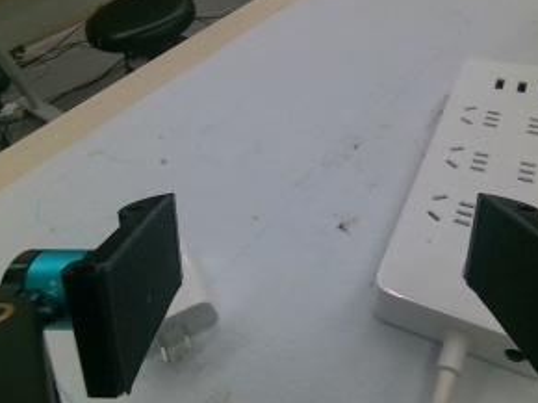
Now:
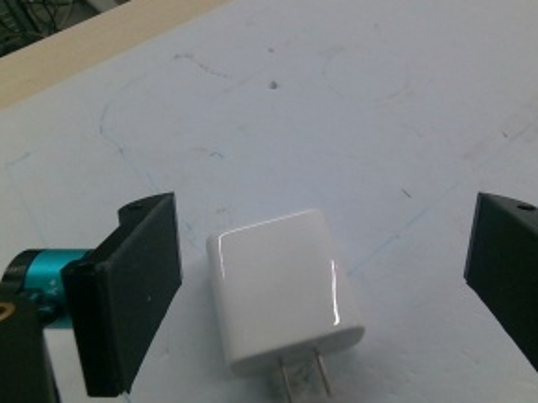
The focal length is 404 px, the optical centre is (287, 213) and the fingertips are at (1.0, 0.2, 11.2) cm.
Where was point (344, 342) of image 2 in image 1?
[202, 318]
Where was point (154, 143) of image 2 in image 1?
[77, 219]
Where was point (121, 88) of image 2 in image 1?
[52, 186]
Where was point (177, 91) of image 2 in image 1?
[93, 180]
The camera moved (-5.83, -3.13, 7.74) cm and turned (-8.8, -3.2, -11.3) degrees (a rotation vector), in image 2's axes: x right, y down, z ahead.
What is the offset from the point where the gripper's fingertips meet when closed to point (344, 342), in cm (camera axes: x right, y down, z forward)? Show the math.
Same point in image 1: (202, 318)
Lens distortion: small
With the camera's turn undone = (202, 318) rotated by (8.8, 3.2, 11.3) degrees = (215, 238)
Disparity in x = 215 - 344 = -129 px
Pixels from centre = 215 - 287 = -72 px
Depth = (focal length * move right - pixels from centre * move ahead) / disparity = (404 * (-5.83) - (-72) * 7.74) / (-129) = (-2355.32 - (-557.28)) / (-129) = -1798.04 / (-129) = 13.9 cm
Right of the camera = (x - centre x) * depth / focal length = (344 - 287) * 13.9 / 404 = 2.0 cm
Down from the camera = (y - centre y) * depth / focal length = (342 - 213) * 13.9 / 404 = 4.4 cm
From the fingertips = (right, down, depth) - fingertips = (2.0, 4.4, 13.9) - (1.0, 0.2, 11.2) = (1.0, 4.2, 2.7) cm
Would the fingertips close on that exact spot? no
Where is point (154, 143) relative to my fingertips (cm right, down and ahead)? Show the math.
Same point in image 1: (77, 219)
Lens distortion: small
With the camera's turn undone = (77, 219) rotated by (8.8, 3.2, 11.3) degrees = (110, 119)
Disparity in x = 110 - 154 = -44 px
Pixels from centre = 110 - 287 = -177 px
Depth = (focal length * move right - pixels from centre * move ahead) / disparity = (404 * (-5.83) - (-177) * 7.74) / (-44) = (-2355.32 - (-1369.98)) / (-44) = -985.34 / (-44) = 22.4 cm
Right of the camera = (x - centre x) * depth / focal length = (154 - 287) * 22.4 / 404 = -7.4 cm
Down from the camera = (y - centre y) * depth / focal length = (143 - 213) * 22.4 / 404 = -3.9 cm
From the fingertips = (right, down, depth) - fingertips = (-7.4, -3.9, 22.4) - (1.0, 0.2, 11.2) = (-8.4, -4.1, 11.2) cm
Would the fingertips close on that exact spot? no
